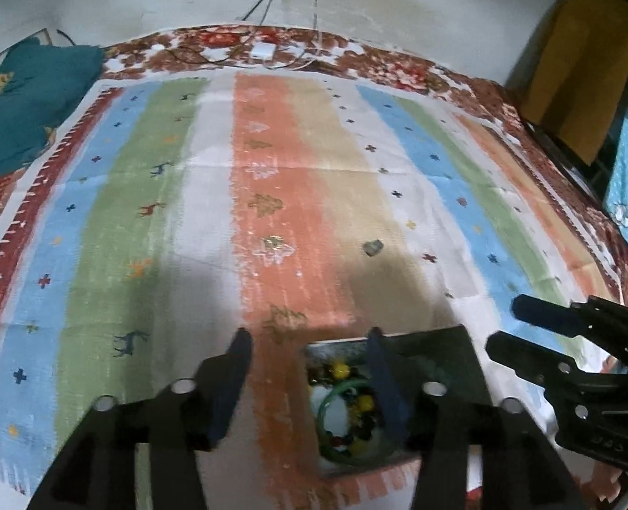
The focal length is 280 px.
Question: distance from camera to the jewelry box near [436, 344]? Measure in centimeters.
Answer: Roughly 22.3 cm.

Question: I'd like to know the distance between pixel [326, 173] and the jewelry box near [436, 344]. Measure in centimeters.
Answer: About 27.7 cm, straight-line.

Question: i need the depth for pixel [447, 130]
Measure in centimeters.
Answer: Close to 64.2 cm.

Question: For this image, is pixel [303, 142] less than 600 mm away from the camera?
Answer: Yep.

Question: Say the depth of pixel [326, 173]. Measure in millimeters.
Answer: The depth is 396 mm.

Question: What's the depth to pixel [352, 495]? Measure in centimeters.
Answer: The depth is 15.9 cm.

